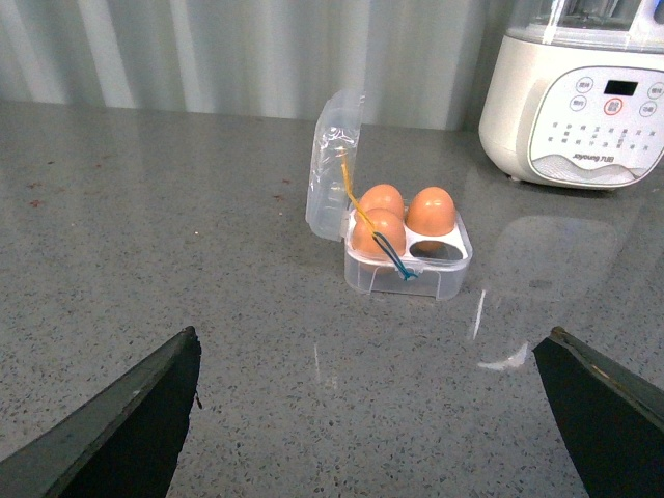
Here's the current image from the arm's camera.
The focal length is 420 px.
> Give me the fingertip distance to the egg near (432,213). Reply in plain English.
The egg near (432,213) is 26.4 cm away.
